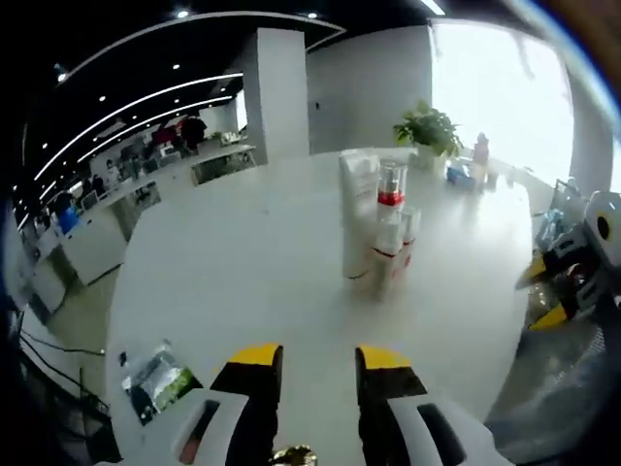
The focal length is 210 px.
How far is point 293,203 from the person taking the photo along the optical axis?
545 millimetres

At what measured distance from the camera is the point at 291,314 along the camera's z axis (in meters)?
0.26

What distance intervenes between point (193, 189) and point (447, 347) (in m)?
1.04

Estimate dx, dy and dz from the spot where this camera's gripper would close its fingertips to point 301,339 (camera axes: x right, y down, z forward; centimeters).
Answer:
(-2.0, 5.4, 10.6)

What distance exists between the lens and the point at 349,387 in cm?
17.8

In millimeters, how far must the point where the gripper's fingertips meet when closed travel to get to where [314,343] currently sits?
115

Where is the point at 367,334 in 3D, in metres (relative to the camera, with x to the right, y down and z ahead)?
(0.057, 0.100, 0.229)

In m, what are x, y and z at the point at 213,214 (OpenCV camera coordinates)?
(-0.306, -0.109, 0.532)

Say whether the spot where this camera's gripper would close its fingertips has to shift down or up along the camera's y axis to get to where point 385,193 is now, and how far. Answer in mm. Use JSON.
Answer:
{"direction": "up", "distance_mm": 120}

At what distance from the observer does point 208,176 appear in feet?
8.33

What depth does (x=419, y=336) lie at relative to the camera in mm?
218

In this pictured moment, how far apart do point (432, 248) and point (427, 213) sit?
0.16 m

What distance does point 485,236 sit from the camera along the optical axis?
15.13 inches

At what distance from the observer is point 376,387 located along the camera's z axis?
0.07 meters

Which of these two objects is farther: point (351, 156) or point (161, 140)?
point (161, 140)

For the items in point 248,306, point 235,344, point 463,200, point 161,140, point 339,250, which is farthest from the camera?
point 161,140

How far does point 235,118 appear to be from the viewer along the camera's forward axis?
3.72 metres

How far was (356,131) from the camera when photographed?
2.53 metres

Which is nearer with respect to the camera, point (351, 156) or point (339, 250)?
point (351, 156)

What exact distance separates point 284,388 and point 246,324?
101mm

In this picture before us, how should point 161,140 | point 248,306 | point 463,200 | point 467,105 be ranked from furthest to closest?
point 161,140, point 467,105, point 463,200, point 248,306

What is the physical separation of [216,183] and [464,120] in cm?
229.0

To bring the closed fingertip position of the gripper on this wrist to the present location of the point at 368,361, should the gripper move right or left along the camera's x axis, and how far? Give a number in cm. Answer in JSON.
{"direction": "right", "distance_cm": 2.5}

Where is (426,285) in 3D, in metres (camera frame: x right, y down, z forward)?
(0.164, 0.053, 0.283)

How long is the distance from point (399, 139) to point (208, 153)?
238.6cm

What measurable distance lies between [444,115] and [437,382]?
1130mm

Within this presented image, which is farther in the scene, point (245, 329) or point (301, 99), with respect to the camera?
point (301, 99)
